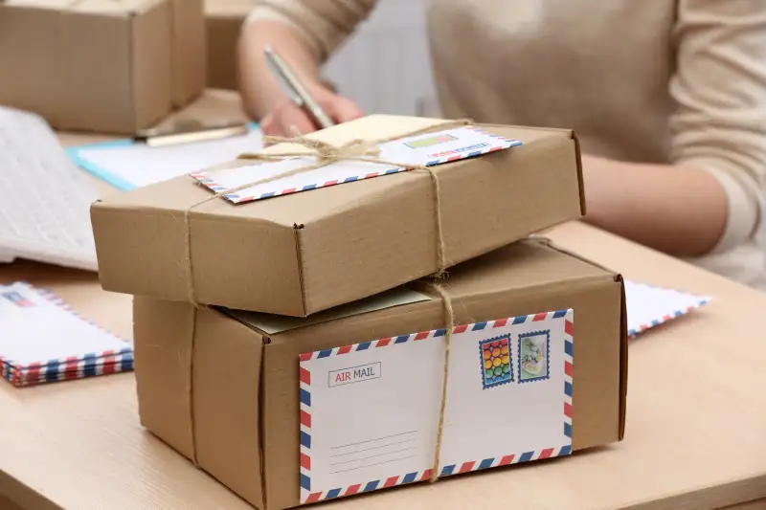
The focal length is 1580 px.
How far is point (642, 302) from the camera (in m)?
1.456
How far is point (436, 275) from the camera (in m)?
1.147
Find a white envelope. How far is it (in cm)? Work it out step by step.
Location: (405, 404)
Edge pixels: (302, 436), (572, 371)
Apparent size = sqrt((572 - 302)**2 + (436 - 371)**2) = 278 px
True size ~ 20.0 cm
Distance = focal length * true size / apparent size = 1580 * 20.0 / 278 = 113.7 cm
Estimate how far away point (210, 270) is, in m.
1.099
